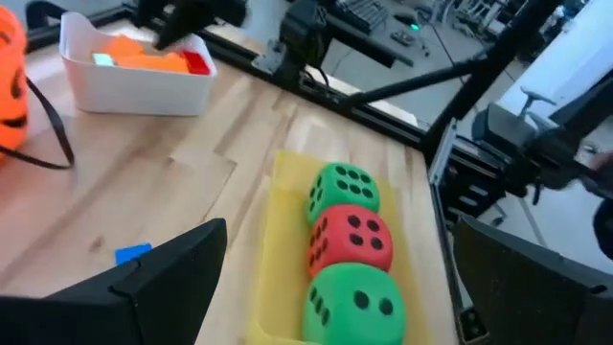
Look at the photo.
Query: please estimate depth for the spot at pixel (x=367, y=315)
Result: I'd estimate 11.2 in.
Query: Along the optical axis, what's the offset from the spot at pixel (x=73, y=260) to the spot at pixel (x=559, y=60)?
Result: About 109.4 in further away.
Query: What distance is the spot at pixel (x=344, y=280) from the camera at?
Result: Somewhere near 11.8 in.
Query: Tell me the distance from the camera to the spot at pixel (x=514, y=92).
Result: Roughly 91.9 in from the viewpoint.
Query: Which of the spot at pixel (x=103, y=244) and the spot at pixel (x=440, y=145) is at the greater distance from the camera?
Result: I think the spot at pixel (x=440, y=145).
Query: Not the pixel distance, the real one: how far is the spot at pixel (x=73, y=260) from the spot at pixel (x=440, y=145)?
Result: Looks like 26.2 in.
